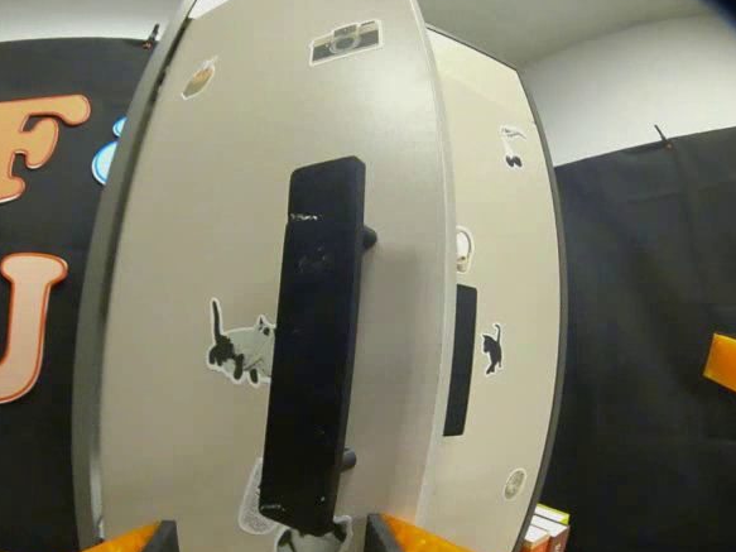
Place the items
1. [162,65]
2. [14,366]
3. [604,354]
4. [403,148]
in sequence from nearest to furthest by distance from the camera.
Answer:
[403,148] → [162,65] → [14,366] → [604,354]

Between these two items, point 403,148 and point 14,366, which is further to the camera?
point 14,366

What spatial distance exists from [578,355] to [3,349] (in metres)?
1.441

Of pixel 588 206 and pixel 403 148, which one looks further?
pixel 588 206

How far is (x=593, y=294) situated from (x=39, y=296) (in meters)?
1.423

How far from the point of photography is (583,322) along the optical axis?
1.168 meters

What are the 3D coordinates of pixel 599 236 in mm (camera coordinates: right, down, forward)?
(791, -181, 1209)

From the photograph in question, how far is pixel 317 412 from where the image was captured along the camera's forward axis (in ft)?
0.430

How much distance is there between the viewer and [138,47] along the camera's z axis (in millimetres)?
632

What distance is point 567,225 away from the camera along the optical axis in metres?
1.278

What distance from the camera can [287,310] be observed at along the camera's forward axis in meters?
0.147

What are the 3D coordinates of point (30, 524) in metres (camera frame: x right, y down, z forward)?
(-0.554, 0.468, 0.373)

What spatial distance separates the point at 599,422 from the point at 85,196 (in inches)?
56.28

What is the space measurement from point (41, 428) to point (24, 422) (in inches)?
1.22

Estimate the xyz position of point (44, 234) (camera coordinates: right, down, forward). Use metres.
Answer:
(-0.487, -0.099, 0.478)

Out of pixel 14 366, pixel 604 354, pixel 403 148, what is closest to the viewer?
pixel 403 148

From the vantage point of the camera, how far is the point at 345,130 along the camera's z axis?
0.625 feet

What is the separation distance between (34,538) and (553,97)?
8.921 feet

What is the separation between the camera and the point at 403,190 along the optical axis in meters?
0.169

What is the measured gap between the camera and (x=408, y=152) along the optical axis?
6.80 inches

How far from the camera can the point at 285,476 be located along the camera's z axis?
0.129 metres

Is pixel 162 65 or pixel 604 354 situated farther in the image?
pixel 604 354

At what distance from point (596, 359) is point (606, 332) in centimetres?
9.8
